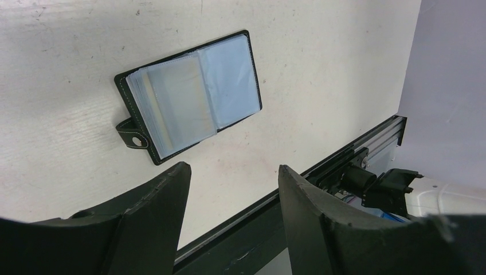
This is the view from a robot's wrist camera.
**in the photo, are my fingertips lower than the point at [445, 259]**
No.

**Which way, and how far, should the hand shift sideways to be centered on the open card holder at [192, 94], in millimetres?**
Approximately 49mm to the left.

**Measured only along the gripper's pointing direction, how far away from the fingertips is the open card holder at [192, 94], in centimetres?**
The open card holder at [192, 94] is 12.3cm ahead.

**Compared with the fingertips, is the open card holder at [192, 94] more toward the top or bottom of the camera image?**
The open card holder at [192, 94] is closer to the top edge than the fingertips.

